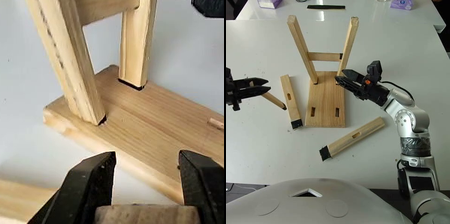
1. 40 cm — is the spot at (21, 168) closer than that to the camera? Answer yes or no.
yes
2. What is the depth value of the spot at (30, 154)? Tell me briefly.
The camera sees the spot at (30, 154) at a depth of 25.2 cm.
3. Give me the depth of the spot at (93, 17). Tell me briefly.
Seen from the camera, the spot at (93, 17) lies at a depth of 22.3 cm.
